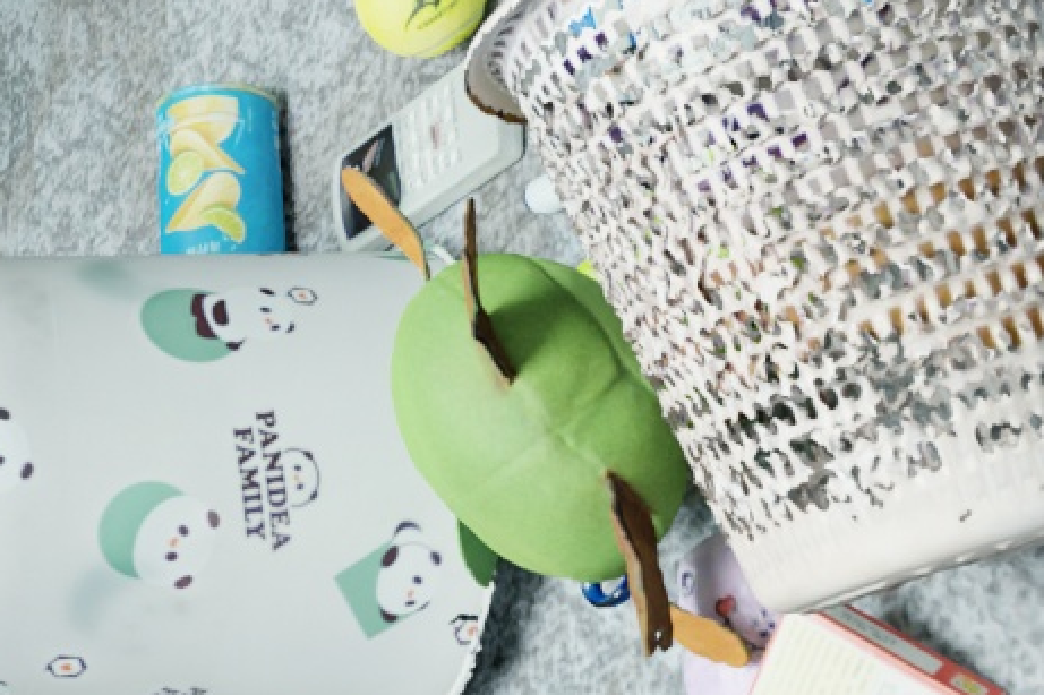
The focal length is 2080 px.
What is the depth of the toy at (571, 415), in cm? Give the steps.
Edges: (342, 171), (752, 659)
True size parallel to the image plane: about 22.5 cm
Size in the image = sqrt((752 - 342)^2 + (659 - 171)^2) = 637 px
Distance from the camera = focal length * true size / size in the image = 2080 * 22.5 / 637 = 73.5 cm
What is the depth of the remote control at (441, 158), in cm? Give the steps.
Edges: (342, 246), (510, 122)
True size parallel to the image plane: about 10.3 cm
Size in the image = sqrt((510 - 342)^2 + (246 - 122)^2) = 209 px
Distance from the camera = focal length * true size / size in the image = 2080 * 10.3 / 209 = 102.5 cm
